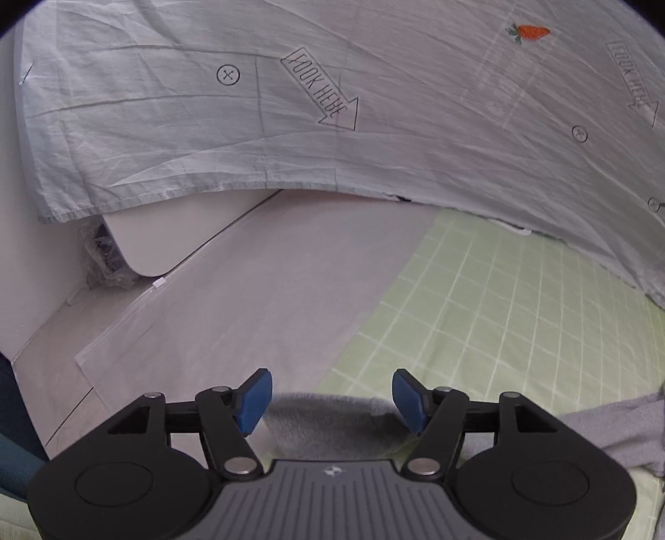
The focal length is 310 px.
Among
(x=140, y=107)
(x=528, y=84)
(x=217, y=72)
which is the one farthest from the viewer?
(x=528, y=84)

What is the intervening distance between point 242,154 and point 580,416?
1.603ft

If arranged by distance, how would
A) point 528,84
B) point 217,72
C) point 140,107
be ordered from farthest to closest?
point 528,84
point 217,72
point 140,107

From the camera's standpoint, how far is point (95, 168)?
21.3cm

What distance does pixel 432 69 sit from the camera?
0.323 m

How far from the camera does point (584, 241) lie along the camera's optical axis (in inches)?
15.72

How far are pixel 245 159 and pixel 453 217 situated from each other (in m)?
0.306

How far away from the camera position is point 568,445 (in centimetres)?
5.5

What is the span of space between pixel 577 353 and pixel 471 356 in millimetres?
155

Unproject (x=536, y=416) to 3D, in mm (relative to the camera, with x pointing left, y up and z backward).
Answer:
(-61, -34, -74)

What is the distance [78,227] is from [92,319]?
0.396ft

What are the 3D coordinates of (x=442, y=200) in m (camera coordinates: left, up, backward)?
(-0.171, 0.158, -0.441)

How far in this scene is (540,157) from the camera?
0.363 metres

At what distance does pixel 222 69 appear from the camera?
0.261 m

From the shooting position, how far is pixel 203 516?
4.4cm

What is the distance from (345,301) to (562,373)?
0.254 metres

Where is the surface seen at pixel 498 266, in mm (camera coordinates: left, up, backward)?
(-220, 48, -364)

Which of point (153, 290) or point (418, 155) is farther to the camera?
point (418, 155)

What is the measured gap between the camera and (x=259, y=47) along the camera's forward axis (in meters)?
0.265

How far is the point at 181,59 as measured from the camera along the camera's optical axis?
223 millimetres

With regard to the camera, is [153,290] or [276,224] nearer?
[153,290]

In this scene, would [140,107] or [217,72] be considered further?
[217,72]

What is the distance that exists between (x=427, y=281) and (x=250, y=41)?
0.355m
